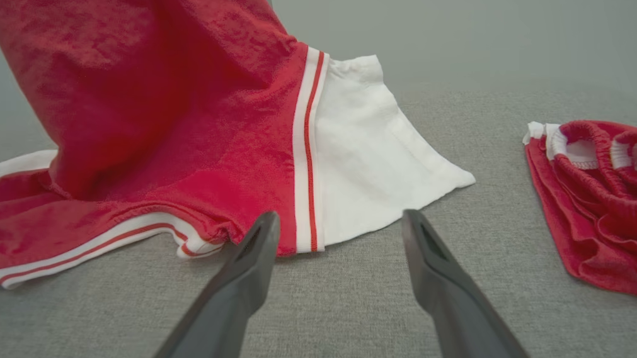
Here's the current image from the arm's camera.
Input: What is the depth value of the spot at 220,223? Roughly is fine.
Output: It's roughly 0.19 m from the lens.
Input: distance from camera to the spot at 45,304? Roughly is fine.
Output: Roughly 0.19 m from the viewpoint.
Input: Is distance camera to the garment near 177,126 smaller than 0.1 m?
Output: no
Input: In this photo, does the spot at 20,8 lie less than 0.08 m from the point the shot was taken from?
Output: no
